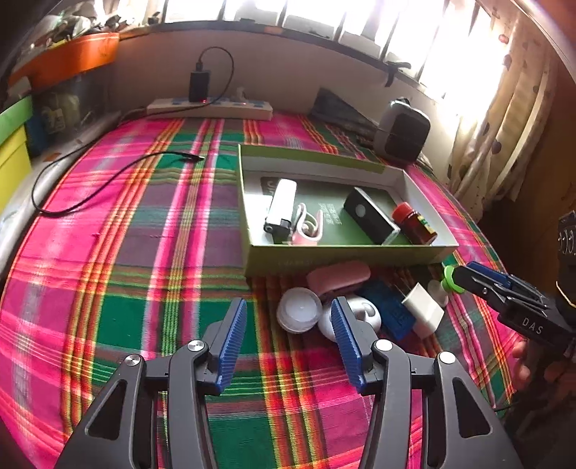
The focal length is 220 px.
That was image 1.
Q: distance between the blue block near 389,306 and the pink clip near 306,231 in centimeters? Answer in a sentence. The real-world distance between the blue block near 389,306 and the pink clip near 306,231 is approximately 9.1 cm.
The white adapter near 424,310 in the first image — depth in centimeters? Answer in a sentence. From where the picture was taken, the white adapter near 424,310 in the first image is about 15.2 cm away.
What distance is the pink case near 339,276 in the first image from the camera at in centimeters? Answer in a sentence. The pink case near 339,276 in the first image is at a depth of 15.3 cm.
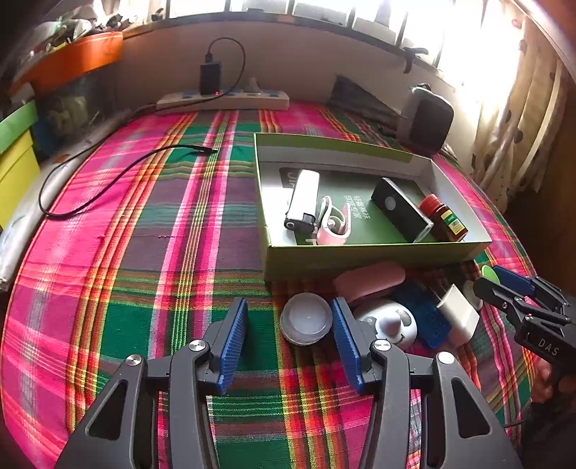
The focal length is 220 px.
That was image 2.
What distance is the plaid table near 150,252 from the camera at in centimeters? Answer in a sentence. The range from the camera to the plaid table near 150,252 is 13.9 cm.
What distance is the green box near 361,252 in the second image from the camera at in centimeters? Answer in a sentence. The green box near 361,252 in the second image is at a depth of 12.7 cm.
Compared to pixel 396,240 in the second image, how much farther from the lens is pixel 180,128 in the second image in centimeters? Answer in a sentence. From the camera, pixel 180,128 in the second image is more distant than pixel 396,240 in the second image by 9.1 cm.
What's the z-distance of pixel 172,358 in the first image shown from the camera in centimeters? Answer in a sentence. In camera coordinates, pixel 172,358 in the first image shown has a depth of 6.6 cm.
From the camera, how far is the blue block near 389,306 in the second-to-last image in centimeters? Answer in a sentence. Looking through the camera, the blue block near 389,306 in the second-to-last image is about 15.4 cm away.
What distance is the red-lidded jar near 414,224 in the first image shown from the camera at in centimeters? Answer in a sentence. Along the camera's viewing axis, the red-lidded jar near 414,224 in the first image shown is 21.6 cm out.
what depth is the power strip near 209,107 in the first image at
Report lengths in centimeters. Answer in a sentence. Relative to the camera, the power strip near 209,107 in the first image sits at a depth of 34.5 cm.
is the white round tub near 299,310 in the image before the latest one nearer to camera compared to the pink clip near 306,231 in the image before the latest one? Yes
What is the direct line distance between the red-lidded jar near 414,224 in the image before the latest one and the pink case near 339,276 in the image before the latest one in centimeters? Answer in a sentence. The distance of the red-lidded jar near 414,224 in the image before the latest one from the pink case near 339,276 in the image before the latest one is about 13.0 cm.
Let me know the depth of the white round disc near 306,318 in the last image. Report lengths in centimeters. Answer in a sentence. Along the camera's viewing axis, the white round disc near 306,318 in the last image is 11.4 cm out.
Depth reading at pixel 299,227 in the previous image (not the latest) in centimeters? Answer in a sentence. The distance from the camera to pixel 299,227 in the previous image (not the latest) is 17.6 cm.
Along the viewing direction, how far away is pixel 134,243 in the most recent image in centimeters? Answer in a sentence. The scene depth at pixel 134,243 in the most recent image is 14.1 cm.
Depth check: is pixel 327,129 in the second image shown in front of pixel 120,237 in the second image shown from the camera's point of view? No
